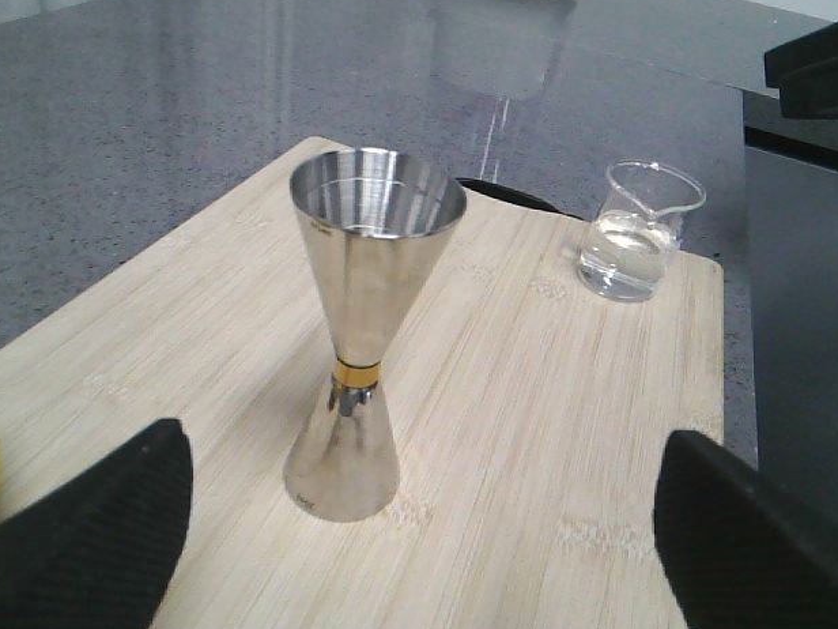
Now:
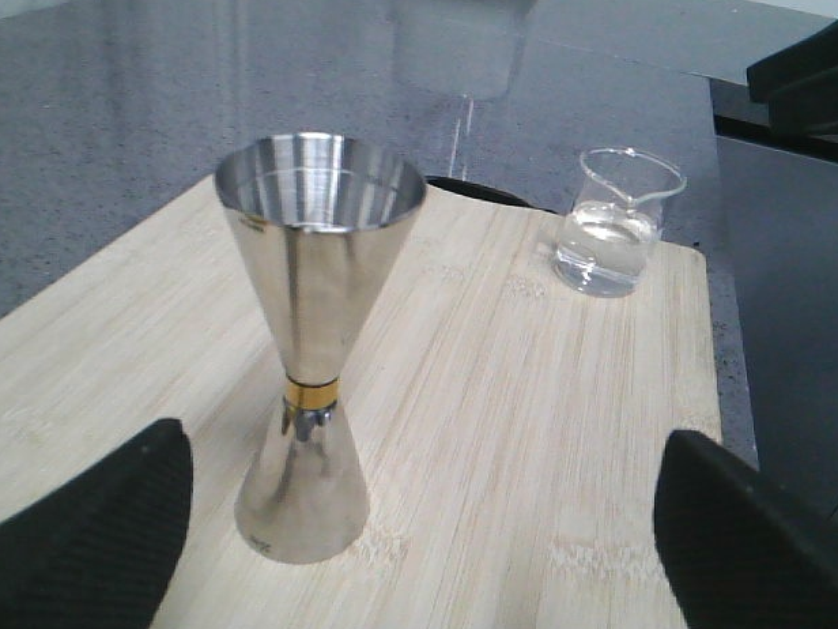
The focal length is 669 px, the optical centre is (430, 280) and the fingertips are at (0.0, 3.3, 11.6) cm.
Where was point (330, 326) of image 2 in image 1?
[377, 317]
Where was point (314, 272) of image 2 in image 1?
[368, 271]
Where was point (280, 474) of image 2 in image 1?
[326, 442]
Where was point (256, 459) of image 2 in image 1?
[304, 428]
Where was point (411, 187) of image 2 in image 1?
[454, 200]
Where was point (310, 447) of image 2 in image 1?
[352, 420]
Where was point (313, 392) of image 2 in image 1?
[358, 373]
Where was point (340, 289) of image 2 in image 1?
[388, 286]
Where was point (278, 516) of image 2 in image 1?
[321, 479]
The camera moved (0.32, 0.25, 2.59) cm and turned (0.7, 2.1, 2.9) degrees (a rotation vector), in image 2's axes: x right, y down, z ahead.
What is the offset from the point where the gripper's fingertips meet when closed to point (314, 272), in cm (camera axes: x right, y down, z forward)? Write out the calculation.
Same point in image 1: (368, 271)
Lens distortion: small
Corrected for the turn = (368, 271) rotated by (-0.7, -2.1, -2.9) degrees = (343, 283)
Parallax in x = 343 - 314 = 29 px
Pixels from centre = 343 - 430 = -87 px
Depth = (focal length * move right - pixels from centre * move ahead) / parallax = (669 * 0.32 - (-87) * 2.59) / 29 = (214.08 - (-225.33)) / 29 = 439.41 / 29 = 15.2 cm
Right of the camera = (x - centre x) * depth / focal length = (314 - 430) * 15.2 / 669 = -2.6 cm
Down from the camera = (y - centre y) * depth / focal length = (272 - 280) * 15.2 / 669 = -0.2 cm
Offset = (right, down, depth) - fingertips = (-2.6, -0.2, 15.2) - (0.0, 3.3, 11.6) = (-2.6, -3.5, 3.6) cm
Would the fingertips close on that exact spot? no
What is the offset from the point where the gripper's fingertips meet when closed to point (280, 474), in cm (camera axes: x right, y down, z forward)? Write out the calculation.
Same point in image 1: (326, 442)
Lens distortion: small
Corrected for the turn = (326, 442) rotated by (-0.7, -2.1, -2.9) degrees = (309, 457)
Parallax in x = 309 - 280 = 29 px
Pixels from centre = 309 - 430 = -121 px
Depth = (focal length * move right - pixels from centre * move ahead) / parallax = (669 * 0.32 - (-121) * 2.59) / 29 = (214.08 - (-313.39)) / 29 = 527.47 / 29 = 18.2 cm
Right of the camera = (x - centre x) * depth / focal length = (280 - 430) * 18.2 / 669 = -4.1 cm
Down from the camera = (y - centre y) * depth / focal length = (474 - 280) * 18.2 / 669 = 5.3 cm
Offset = (right, down, depth) - fingertips = (-4.1, 5.3, 18.2) - (0.0, 3.3, 11.6) = (-4.1, 2.0, 6.6) cm
Would the fingertips close on that exact spot? no
